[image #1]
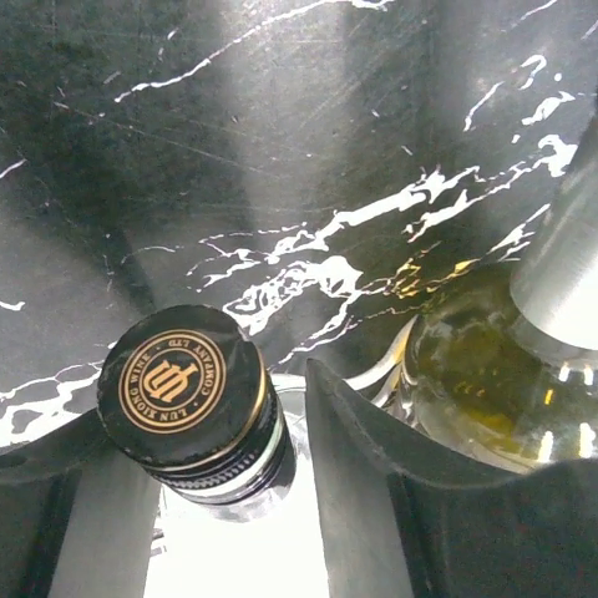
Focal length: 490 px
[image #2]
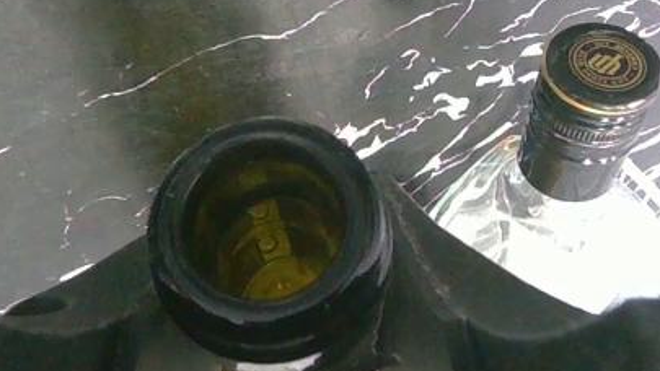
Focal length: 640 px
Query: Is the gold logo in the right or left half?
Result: right
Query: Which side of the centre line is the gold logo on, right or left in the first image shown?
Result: left
